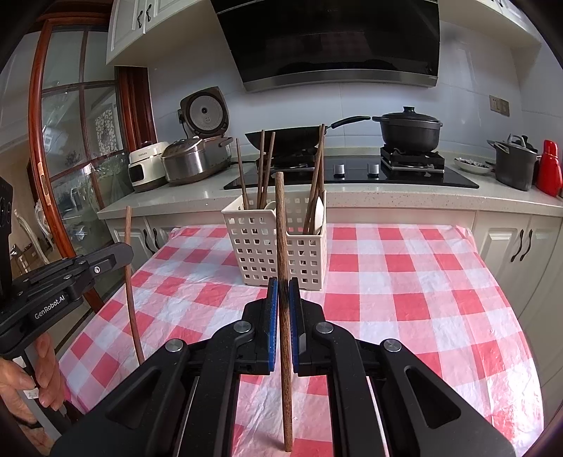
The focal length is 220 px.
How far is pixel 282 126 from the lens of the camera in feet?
3.277

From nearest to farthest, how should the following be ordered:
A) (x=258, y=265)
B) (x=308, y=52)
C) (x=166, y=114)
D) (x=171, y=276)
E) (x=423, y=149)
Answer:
1. (x=258, y=265)
2. (x=171, y=276)
3. (x=423, y=149)
4. (x=308, y=52)
5. (x=166, y=114)

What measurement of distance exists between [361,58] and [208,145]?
0.752 metres

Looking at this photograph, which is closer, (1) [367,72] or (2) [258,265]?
(2) [258,265]

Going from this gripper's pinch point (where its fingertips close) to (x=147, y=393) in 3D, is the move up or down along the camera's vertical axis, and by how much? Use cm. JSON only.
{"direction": "down", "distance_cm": 1.6}

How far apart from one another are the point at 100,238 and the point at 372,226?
1.454 metres

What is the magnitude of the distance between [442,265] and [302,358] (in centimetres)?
41.0

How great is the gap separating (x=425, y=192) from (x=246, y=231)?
420 millimetres

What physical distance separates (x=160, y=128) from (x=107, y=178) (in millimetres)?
525

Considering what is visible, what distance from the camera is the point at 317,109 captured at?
36.10 inches

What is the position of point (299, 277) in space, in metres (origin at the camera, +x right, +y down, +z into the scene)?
(0.026, 0.072, 0.340)

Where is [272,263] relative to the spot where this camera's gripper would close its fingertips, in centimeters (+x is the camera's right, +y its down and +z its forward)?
(-1.7, 1.3, 21.1)

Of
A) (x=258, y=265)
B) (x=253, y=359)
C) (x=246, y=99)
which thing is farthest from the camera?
(x=246, y=99)

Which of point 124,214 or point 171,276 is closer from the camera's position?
point 171,276

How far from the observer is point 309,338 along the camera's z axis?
0.246 ft

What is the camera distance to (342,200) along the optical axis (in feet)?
1.638

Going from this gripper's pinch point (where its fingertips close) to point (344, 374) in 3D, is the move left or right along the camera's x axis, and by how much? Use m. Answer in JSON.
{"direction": "right", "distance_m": 0.018}

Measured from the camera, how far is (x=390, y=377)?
0.172 ft

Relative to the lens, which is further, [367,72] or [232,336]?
[367,72]

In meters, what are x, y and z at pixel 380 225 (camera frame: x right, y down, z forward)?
(0.247, -0.018, 0.511)

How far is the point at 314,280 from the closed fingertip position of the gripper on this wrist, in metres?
0.216

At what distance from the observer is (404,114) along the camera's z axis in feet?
1.857

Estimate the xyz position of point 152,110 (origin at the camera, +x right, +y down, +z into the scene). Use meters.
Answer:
(-0.868, -0.810, 1.088)

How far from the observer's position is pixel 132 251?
0.508ft

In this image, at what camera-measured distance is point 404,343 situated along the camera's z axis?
226 mm

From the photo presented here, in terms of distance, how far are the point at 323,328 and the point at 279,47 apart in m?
0.984

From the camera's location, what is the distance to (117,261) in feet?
0.455
